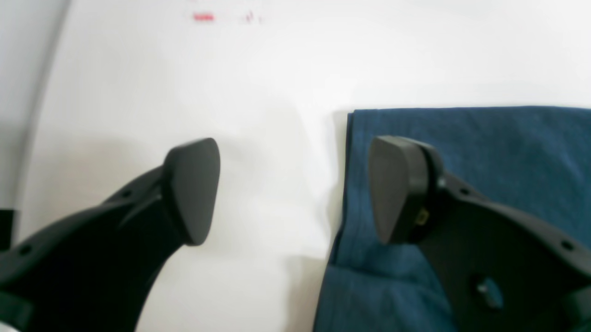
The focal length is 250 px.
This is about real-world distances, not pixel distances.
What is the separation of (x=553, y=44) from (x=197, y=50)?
282 mm

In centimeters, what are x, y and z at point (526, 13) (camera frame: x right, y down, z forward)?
(17.1, -11.7, 18.5)

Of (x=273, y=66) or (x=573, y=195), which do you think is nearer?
(x=573, y=195)

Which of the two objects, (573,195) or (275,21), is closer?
(573,195)

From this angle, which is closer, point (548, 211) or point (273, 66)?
point (548, 211)

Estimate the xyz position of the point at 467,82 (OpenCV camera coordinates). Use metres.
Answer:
(0.125, -0.065, 0.188)

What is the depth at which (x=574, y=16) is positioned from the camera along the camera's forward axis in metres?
0.18

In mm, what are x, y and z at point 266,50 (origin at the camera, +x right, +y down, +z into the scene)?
(-30, -106, 224)

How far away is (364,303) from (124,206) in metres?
0.16

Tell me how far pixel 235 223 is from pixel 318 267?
74 millimetres

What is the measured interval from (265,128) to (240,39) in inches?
3.44

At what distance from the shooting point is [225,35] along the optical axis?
228mm

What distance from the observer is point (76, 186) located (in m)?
0.21

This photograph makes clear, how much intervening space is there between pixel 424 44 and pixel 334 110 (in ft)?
0.29

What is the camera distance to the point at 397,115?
185 mm

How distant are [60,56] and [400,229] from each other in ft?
1.07

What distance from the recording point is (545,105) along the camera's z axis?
0.17 m

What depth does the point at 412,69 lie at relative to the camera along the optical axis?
199mm

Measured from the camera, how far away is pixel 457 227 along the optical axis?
0.07m

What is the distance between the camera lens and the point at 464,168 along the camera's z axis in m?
0.17

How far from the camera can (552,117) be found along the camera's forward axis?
162 mm
